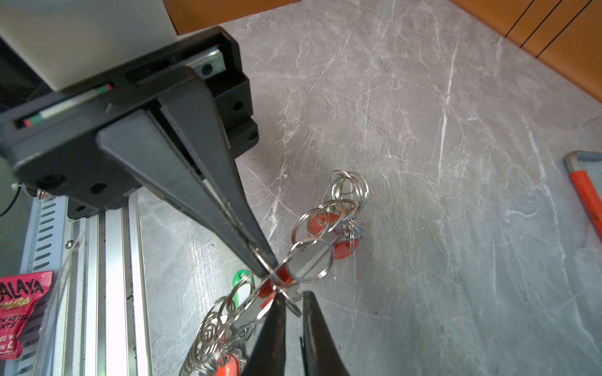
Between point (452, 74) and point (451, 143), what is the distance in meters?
0.15

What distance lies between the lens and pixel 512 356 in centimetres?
20.2

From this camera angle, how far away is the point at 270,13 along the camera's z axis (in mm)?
484

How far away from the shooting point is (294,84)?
377 millimetres

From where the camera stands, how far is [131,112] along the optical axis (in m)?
0.08

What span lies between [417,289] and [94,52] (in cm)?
30.1

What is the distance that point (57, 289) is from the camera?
238mm

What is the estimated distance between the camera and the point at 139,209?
0.28m

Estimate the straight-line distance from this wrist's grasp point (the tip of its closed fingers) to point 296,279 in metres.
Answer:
0.009

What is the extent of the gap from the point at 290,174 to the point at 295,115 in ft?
0.34

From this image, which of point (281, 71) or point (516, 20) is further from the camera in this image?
point (516, 20)

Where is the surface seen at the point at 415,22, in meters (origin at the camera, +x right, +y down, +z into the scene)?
(0.260, -0.316, 0.449)

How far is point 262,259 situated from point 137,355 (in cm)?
23.3

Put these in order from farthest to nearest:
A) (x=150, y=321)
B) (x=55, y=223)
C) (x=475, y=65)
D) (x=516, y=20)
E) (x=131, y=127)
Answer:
(x=516, y=20) → (x=475, y=65) → (x=55, y=223) → (x=150, y=321) → (x=131, y=127)

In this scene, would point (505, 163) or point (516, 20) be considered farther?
point (516, 20)

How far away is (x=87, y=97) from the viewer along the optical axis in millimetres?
84

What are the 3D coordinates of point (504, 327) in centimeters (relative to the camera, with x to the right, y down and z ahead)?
(21.1, 13.8, 21.2)

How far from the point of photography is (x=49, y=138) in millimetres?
74

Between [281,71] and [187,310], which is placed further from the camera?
[281,71]

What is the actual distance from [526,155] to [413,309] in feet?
0.88

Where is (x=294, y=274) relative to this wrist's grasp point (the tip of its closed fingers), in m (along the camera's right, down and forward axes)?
(0.001, -0.011, 0.001)

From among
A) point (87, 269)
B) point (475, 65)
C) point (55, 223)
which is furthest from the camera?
point (475, 65)

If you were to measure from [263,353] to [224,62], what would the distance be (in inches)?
4.86

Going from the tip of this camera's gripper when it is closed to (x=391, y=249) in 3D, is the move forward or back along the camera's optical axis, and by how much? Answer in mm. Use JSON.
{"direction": "forward", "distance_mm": 154}

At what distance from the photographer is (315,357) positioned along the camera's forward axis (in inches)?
2.38

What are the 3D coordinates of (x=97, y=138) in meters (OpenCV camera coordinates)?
(-0.073, -0.015, 0.078)

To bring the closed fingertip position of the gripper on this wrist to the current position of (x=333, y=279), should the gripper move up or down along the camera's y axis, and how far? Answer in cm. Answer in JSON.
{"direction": "down", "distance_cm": 5.2}
